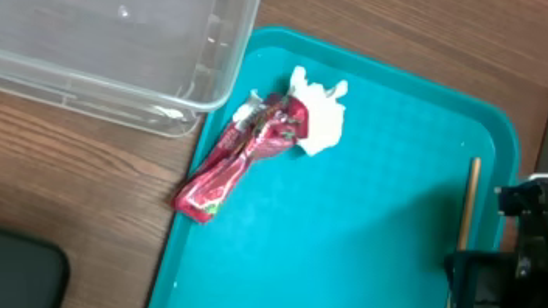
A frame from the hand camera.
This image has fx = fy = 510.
**Question:** depth of the tray located at 364,282
**Answer:** I'd say 48.0 cm.

**Question:** What is the distance between the point at 450,156 and the tray located at 364,282, measured point to point?
**Answer:** 15.2 cm

**Question:** In this picture, how far from the camera is the point at 323,260?
**Answer:** 47.1 cm, roughly.

**Question:** So is the point at 419,30 further from the camera than 20 cm, would you say? True or false?
**Answer:** true

**Question:** Need to know the nearer one: the point at 374,87 or the point at 45,251.
**Answer:** The point at 45,251 is in front.

**Question:** Less than 20 cm from the camera: is that where the point at 376,213 is? True or false?
**Answer:** false

